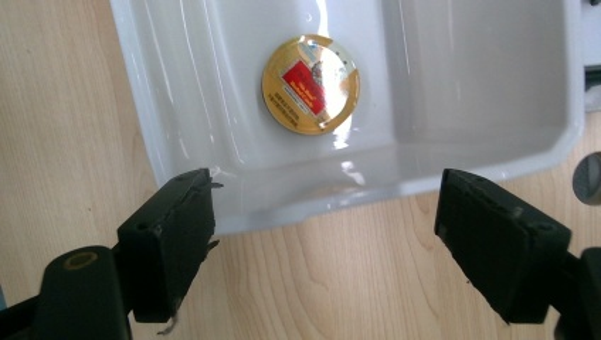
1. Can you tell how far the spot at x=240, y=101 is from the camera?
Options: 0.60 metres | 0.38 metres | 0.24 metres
0.24 metres
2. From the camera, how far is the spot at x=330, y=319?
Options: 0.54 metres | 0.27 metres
0.27 metres
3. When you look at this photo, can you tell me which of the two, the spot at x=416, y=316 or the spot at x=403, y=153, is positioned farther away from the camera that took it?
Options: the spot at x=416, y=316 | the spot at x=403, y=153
the spot at x=416, y=316
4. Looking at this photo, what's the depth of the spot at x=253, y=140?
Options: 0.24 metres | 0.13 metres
0.24 metres
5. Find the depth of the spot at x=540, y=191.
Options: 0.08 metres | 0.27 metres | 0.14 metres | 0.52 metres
0.27 metres
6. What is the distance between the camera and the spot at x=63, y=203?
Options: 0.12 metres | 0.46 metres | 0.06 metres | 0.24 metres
0.24 metres
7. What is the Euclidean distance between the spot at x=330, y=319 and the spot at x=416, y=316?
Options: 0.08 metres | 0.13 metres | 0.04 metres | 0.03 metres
0.08 metres
